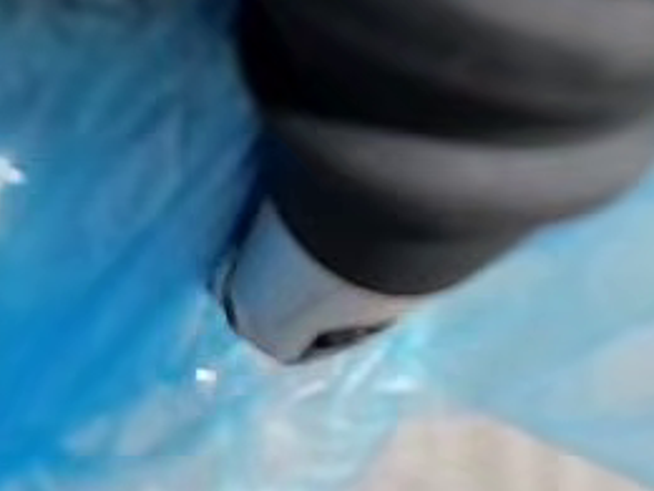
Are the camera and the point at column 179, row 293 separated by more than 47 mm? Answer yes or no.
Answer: yes
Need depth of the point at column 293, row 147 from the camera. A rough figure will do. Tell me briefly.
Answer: Roughly 64 mm from the viewpoint.
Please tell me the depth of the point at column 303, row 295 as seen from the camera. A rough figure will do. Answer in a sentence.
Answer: The camera is 85 mm from the point at column 303, row 295.
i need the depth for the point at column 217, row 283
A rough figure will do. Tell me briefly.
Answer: 93 mm, roughly.
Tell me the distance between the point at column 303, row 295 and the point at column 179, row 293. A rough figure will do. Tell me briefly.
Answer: Around 17 mm, point to point.
